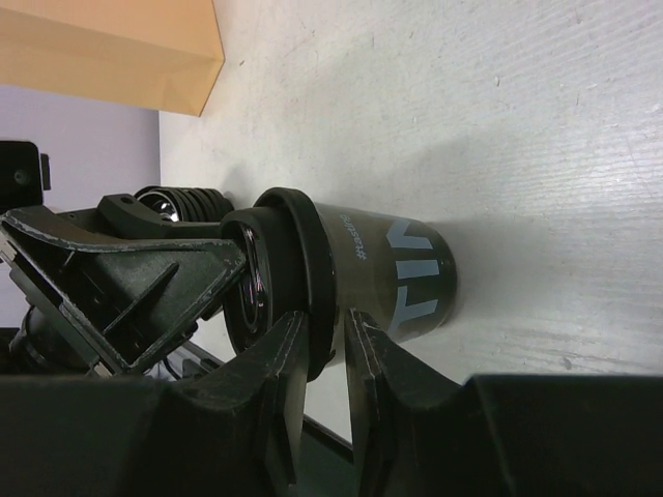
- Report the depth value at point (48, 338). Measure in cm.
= 22.3
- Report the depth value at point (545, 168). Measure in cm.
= 17.5
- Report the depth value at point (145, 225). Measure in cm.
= 24.1
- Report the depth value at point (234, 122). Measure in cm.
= 46.3
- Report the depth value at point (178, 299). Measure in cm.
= 19.3
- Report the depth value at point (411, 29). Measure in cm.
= 23.6
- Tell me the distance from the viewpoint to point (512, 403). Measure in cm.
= 3.1
